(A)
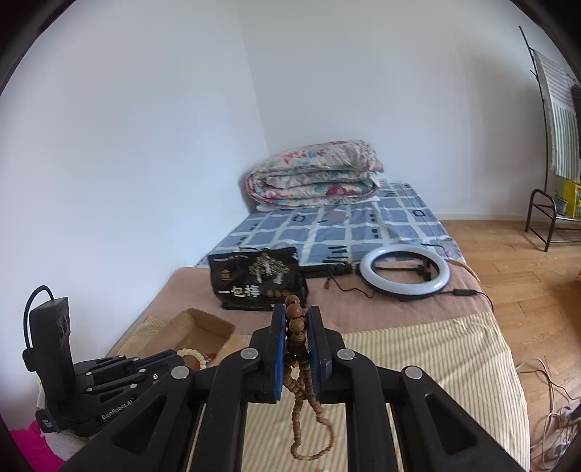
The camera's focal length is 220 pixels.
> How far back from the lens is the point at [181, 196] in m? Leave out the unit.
0.806
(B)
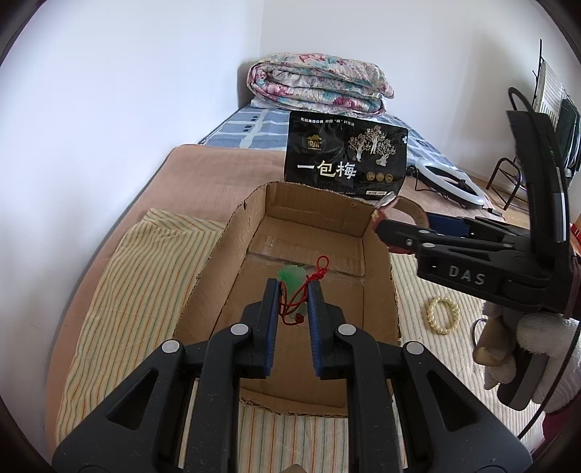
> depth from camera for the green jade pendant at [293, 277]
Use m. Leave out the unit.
0.122
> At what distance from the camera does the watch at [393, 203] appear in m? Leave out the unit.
0.191
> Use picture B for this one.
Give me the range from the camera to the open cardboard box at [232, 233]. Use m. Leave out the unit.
0.243
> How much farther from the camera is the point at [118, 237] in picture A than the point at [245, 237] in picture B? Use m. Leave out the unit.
0.258
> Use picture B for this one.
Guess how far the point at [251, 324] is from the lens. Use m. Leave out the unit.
0.080
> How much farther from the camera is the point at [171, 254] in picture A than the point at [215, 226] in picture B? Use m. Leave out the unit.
0.440
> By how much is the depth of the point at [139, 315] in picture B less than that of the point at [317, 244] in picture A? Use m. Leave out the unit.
0.632
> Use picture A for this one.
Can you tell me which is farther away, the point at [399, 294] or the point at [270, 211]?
point at [270, 211]
